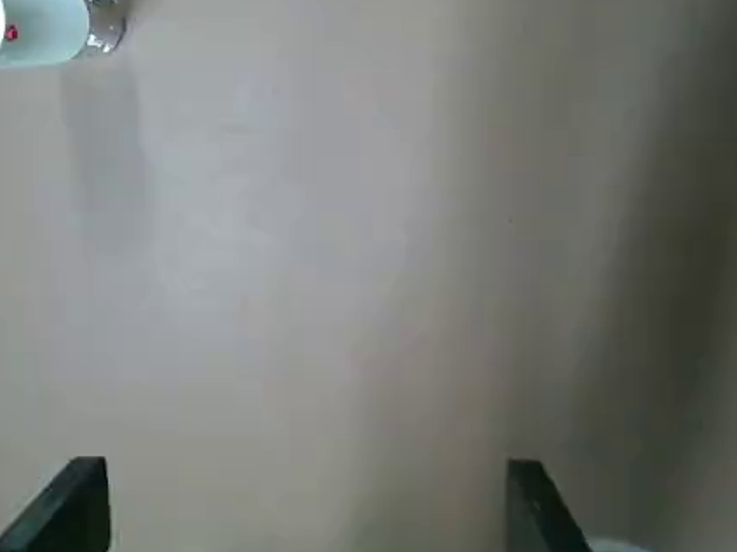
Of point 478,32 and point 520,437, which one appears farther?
point 520,437

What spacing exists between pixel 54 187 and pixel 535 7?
410mm

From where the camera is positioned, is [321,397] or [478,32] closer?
[478,32]

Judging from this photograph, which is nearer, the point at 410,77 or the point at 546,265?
the point at 410,77

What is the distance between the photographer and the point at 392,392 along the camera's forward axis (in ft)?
2.01

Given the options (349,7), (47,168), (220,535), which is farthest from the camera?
(220,535)

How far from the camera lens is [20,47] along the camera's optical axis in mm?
366

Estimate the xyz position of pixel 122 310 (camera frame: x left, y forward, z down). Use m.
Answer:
(0.216, 0.587, 0.030)

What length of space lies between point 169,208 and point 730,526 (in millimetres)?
598

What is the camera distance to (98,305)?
586 millimetres

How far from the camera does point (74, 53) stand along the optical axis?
0.44 m

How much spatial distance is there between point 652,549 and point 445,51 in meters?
0.51

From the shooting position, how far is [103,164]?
544 mm

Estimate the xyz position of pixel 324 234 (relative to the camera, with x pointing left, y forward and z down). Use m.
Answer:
(0.037, 0.564, -0.035)

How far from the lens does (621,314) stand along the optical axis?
587 mm

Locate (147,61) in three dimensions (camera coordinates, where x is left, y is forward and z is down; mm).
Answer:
(173, 517, -168)

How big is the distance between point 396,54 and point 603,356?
12.38 inches

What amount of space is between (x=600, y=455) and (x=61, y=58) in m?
0.56

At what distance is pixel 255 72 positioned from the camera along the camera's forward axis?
0.52 metres

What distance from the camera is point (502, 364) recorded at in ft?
1.98

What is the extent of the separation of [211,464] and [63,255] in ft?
0.78

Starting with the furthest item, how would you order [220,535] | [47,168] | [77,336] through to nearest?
[220,535], [77,336], [47,168]

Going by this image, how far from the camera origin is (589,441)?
2.063 ft
